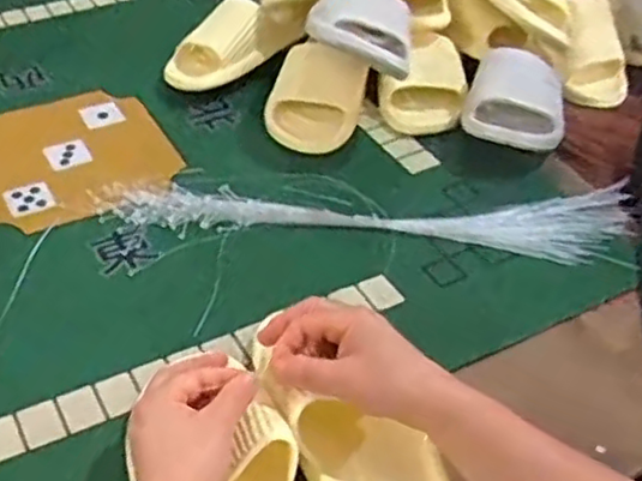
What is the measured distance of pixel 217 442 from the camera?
48.5cm

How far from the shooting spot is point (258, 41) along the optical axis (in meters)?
0.951

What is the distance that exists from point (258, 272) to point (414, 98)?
30.6 centimetres

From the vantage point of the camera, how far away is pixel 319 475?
0.542 meters

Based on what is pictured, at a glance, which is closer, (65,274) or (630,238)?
(65,274)

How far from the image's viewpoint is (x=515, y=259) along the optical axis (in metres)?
0.752

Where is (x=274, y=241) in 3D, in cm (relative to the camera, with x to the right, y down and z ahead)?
(-4.5, 0.2, 74.6)

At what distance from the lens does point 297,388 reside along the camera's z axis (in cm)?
53.6

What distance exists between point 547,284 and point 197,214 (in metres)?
0.338

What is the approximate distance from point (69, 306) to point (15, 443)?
14.3cm

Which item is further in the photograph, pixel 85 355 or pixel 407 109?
pixel 407 109

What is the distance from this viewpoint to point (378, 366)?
51.9cm

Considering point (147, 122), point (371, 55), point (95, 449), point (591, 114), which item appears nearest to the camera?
point (95, 449)

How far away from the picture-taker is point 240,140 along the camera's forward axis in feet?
2.859

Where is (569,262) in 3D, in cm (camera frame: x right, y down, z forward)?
(23.4, 2.1, 75.4)

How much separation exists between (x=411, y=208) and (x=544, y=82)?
8.81 inches

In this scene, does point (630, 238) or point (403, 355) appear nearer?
point (403, 355)

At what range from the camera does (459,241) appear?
76.3 centimetres

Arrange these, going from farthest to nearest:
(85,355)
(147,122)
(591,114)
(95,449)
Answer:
1. (591,114)
2. (147,122)
3. (85,355)
4. (95,449)

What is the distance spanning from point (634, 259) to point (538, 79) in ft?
0.761

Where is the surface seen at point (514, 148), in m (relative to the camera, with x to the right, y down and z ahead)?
(0.200, -0.095, 0.836)

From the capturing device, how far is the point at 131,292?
70.1 cm

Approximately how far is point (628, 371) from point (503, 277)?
0.135 meters
